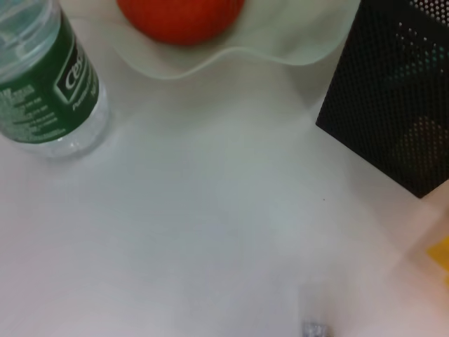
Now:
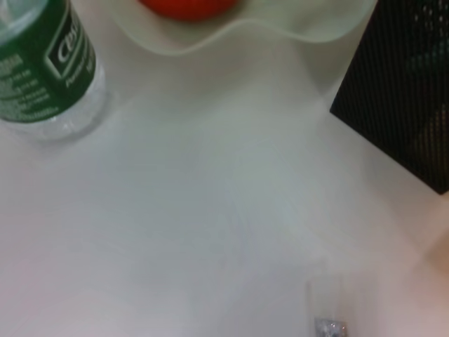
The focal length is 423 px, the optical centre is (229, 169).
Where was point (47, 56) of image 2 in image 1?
[56, 85]
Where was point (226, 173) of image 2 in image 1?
[220, 184]
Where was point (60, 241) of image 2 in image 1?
[69, 251]
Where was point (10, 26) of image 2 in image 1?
[22, 58]
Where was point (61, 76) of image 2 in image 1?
[68, 101]
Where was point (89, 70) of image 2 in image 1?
[93, 94]
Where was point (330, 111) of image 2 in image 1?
[316, 124]
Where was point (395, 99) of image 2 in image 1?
[371, 114]
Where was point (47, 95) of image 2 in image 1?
[55, 118]
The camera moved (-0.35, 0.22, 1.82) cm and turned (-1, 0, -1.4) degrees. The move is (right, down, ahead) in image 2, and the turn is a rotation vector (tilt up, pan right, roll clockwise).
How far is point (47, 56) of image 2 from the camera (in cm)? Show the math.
Same point in image 1: (56, 85)
Lens distortion: small
With the camera's turn undone = (56, 85) rotated by (1, 0, 1.4) degrees = (58, 73)
Shift in y = 73 - 56 = 17 px
Pixels from centre = 73 - 169 = -96 px
Depth = (focal length * move down - pixels from centre * move ahead) / shift = (423 * 0.22 - (-96) * 1.82) / 17 = (93.06 - (-174.72)) / 17 = 267.78 / 17 = 15.8 cm
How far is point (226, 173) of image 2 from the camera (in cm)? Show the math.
Same point in image 1: (220, 184)
Lens distortion: small
With the camera's turn undone = (220, 184) rotated by (1, 0, 1.4) degrees = (220, 176)
Shift in x = 220 - 226 = -6 px, too small to triangulate
Estimated depth: about 21.9 cm
